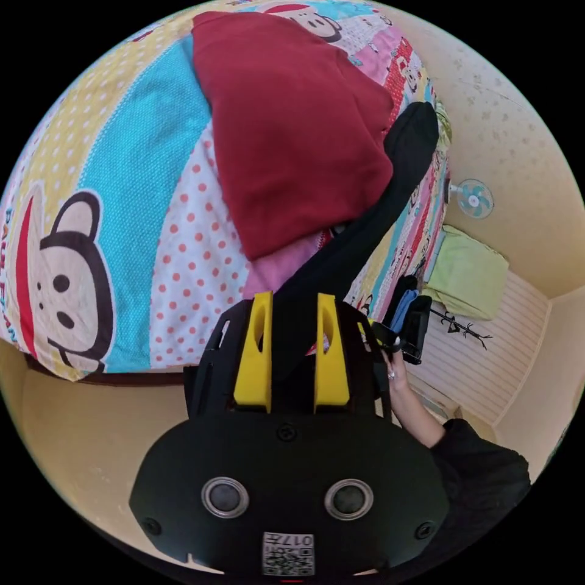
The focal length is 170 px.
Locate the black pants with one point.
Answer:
[366,237]

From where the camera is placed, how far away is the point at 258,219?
0.20 m

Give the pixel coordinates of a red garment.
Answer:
[292, 127]

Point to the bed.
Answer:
[121, 183]

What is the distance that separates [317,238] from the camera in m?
0.31
